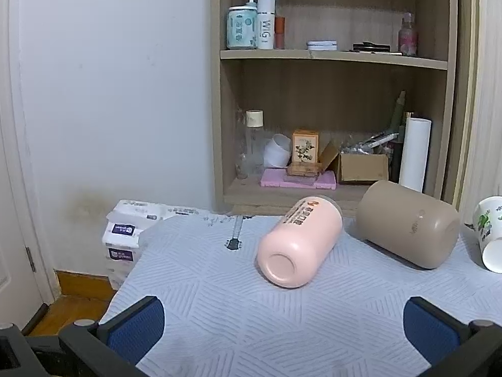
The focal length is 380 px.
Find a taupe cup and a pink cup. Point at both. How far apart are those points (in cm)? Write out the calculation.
Taupe cup: pixel (411, 224), depth ≈ 37.1 cm
Pink cup: pixel (298, 242), depth ≈ 34.0 cm
Gap across the image ≈ 12.0 cm
Depth gap = 37.1 - 34.0 = 3.1 cm
Total distance = sqrt(gap across the image^2 + depth gap^2) = sqrt(12.0^2 + 3.1^2) = 12.4 cm
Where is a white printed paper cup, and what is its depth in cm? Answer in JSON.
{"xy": [499, 234], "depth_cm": 36.7}
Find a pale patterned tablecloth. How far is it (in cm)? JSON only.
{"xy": [275, 345], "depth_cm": 28.2}
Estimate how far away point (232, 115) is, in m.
0.830
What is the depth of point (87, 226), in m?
1.287
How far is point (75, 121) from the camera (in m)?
1.126
